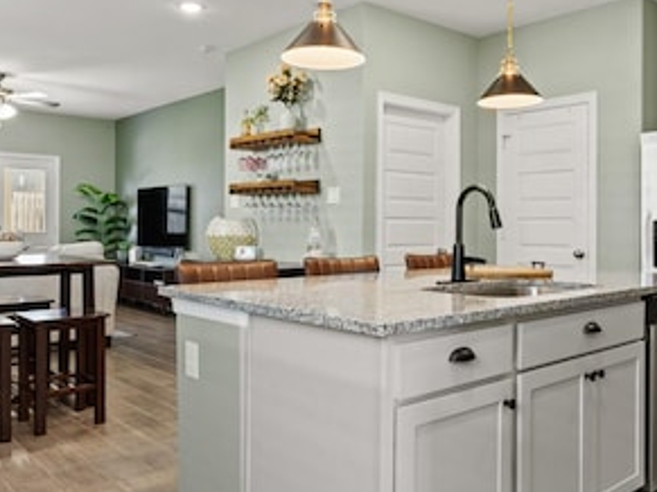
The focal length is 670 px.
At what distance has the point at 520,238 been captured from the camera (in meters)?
5.44

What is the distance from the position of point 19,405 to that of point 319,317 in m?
2.93

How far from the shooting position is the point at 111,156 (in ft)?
33.8

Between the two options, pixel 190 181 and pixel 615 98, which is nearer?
pixel 615 98

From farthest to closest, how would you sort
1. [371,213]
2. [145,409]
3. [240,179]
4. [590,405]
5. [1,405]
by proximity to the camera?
[240,179] → [371,213] → [145,409] → [1,405] → [590,405]

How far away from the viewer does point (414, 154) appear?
17.1 feet

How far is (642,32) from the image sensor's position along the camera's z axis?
4.65 metres

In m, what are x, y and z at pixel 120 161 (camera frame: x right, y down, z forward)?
(-3.18, -1.29, 10.21)

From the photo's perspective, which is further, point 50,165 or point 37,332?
point 50,165

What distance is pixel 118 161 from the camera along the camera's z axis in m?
10.3

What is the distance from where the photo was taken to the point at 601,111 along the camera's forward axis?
4.87m

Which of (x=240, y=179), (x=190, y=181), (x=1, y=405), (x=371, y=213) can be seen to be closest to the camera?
(x=1, y=405)

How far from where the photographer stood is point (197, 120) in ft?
27.8

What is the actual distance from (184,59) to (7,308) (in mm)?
3091

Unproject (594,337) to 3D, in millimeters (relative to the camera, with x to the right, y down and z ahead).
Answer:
(919, 315, 2349)

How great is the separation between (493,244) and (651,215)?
1372 mm

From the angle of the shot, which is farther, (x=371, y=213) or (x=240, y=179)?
(x=240, y=179)

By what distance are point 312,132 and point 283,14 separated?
0.91 metres

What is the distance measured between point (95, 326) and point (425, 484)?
2.72 metres

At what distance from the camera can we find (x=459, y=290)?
8.02ft

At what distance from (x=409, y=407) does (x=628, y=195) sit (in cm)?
376

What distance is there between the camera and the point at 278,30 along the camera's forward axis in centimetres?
546

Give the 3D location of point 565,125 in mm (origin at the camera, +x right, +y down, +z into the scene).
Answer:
(1782, -912, 5097)
